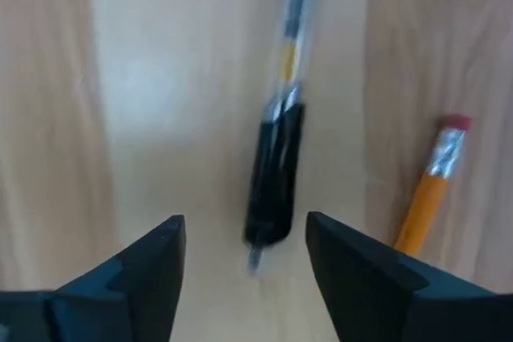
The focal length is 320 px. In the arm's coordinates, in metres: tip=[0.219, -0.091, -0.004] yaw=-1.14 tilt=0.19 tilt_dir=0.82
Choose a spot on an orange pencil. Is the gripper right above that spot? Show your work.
Orange pencil: pixel (456, 122)
Where the gripper would land: (244, 217)
Offset right in the picture: about 0.070 m
Offset up in the picture: about 0.035 m
Picture right, in the arm's axes = (cos(yaw), sin(yaw)) = (cos(-1.14), sin(-1.14)) = (0.418, -0.909)
Picture up, in the arm's axes = (-sin(yaw), cos(yaw)) = (0.909, 0.418)
Move = offset right * picture right + offset up * picture up = 0.070 * (0.418, -0.909) + 0.035 * (0.909, 0.418) = (0.061, -0.049) m
New position = tip + move = (0.219, -0.091) + (0.061, -0.049) = (0.280, -0.140) m
Distance to move = sqrt(0.061^2 + (-0.049)^2) = 0.078 m
Lined up (within 0.02 m)? 0.078 >= 0.02, so no
